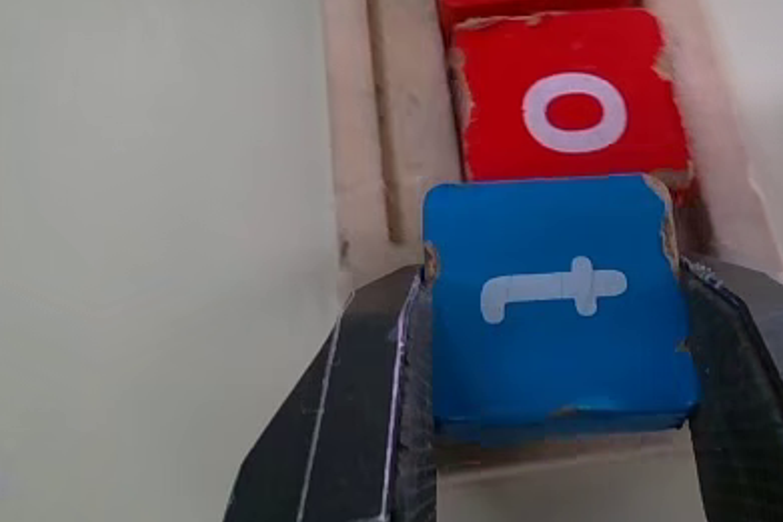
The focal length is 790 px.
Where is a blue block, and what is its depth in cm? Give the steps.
Pixel: (557, 305)
Edge pixels: (555, 181), (567, 432)
Size in the image = sqrt((567 - 555)^2 + (432 - 181)^2) = 251 px
Real size: about 3.1 cm
Distance = focal length * real size / size in the image = 790 * 3.1 / 251 = 9.8 cm
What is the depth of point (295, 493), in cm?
6.1
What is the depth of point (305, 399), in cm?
6.9
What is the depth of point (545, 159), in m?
0.11
